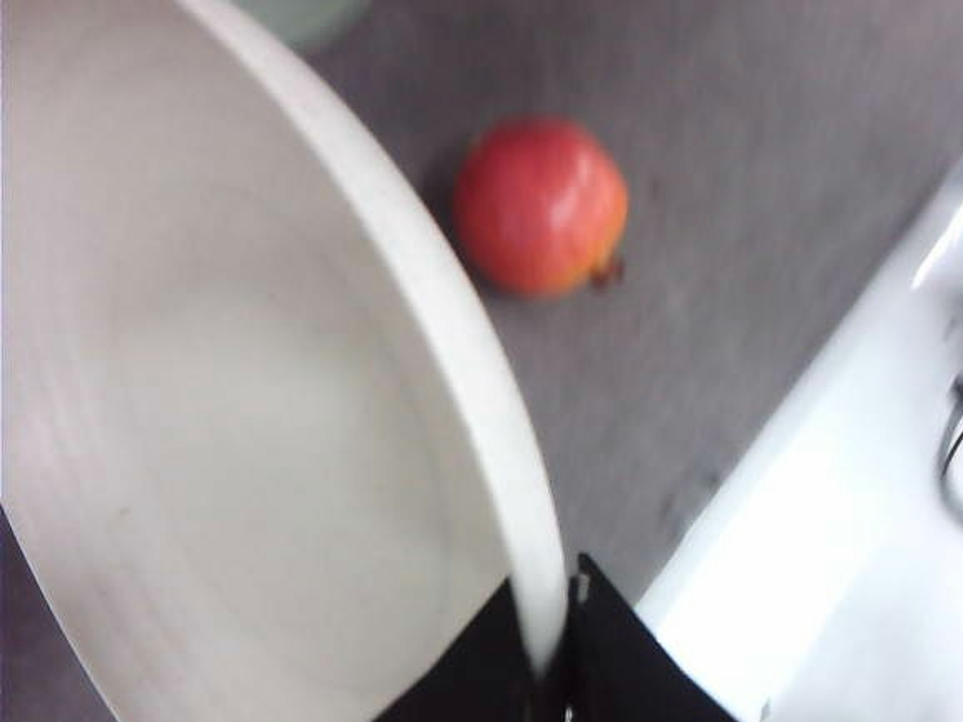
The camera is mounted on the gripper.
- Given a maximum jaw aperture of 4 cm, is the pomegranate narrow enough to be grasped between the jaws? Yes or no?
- no
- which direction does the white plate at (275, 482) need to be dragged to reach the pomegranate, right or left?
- right
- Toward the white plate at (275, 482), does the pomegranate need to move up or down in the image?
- down
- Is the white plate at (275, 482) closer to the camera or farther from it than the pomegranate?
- closer
